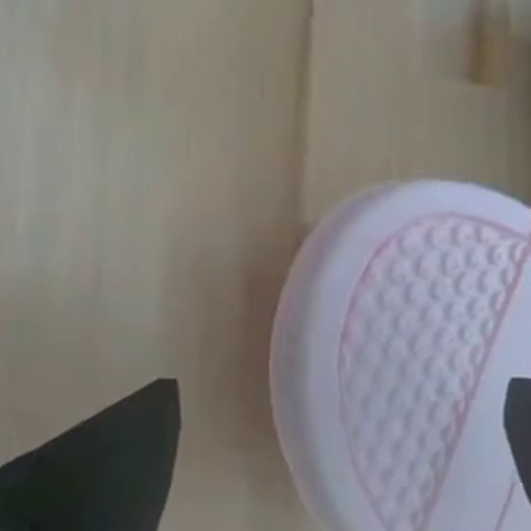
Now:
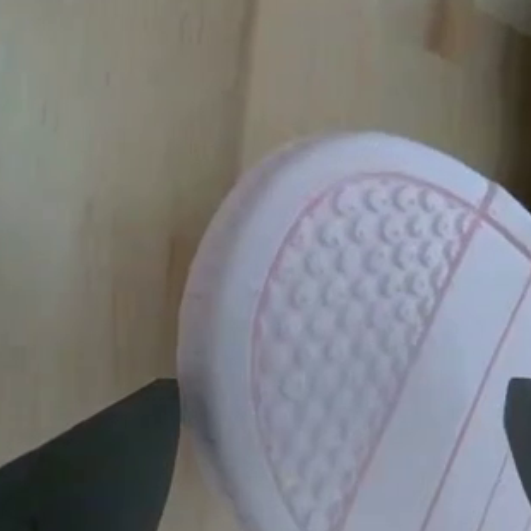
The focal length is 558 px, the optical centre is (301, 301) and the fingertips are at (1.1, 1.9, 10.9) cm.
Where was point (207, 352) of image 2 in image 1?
[300, 384]
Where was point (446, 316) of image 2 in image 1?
[506, 335]
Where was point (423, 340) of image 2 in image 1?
[486, 358]
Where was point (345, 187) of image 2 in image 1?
[408, 230]
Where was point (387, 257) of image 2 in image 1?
[450, 288]
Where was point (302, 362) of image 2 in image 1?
[381, 385]
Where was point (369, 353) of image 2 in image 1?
[439, 374]
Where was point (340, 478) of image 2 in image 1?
[419, 487]
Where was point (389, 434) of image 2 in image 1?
[462, 444]
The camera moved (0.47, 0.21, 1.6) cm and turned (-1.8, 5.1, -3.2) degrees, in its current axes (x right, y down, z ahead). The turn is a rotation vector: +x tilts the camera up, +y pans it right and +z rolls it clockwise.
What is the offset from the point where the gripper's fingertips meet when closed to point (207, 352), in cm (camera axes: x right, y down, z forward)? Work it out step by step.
In image 1: (300, 384)
Lens distortion: small
Without the rotation = (300, 384) rotated by (1.8, -5.1, 3.2) degrees = (246, 365)
Shift in x = 246 - 207 = 39 px
Pixels from centre = 246 - 301 = -55 px
Depth = (focal length * move right - pixels from centre * move ahead) / shift = (558 * 0.47 - (-55) * 1.6) / 39 = (262.26 - (-88)) / 39 = 350.26 / 39 = 9.0 cm
Right of the camera = (x - centre x) * depth / focal length = (207 - 301) * 9.0 / 558 = -1.5 cm
Down from the camera = (y - centre y) * depth / focal length = (352 - 301) * 9.0 / 558 = 0.8 cm
Offset = (right, down, depth) - fingertips = (-1.5, 0.8, 9.0) - (1.1, 1.9, 10.9) = (-2.6, -1.1, -1.9) cm
Between the fingers? maybe
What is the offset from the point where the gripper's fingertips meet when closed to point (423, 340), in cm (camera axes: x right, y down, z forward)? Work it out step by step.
In image 1: (486, 358)
Lens distortion: small
Without the rotation = (486, 358) rotated by (1.8, -5.1, 3.2) degrees = (429, 348)
Shift in y = 348 - 340 = 8 px, too small to triangulate
Estimated depth: about 11.9 cm
Right of the camera = (x - centre x) * depth / focal length = (423 - 301) * 11.9 / 558 = 2.6 cm
Down from the camera = (y - centre y) * depth / focal length = (340 - 301) * 11.9 / 558 = 0.8 cm
Offset = (right, down, depth) - fingertips = (2.6, 0.8, 11.9) - (1.1, 1.9, 10.9) = (1.5, -1.1, 1.0) cm
Between the fingers? maybe
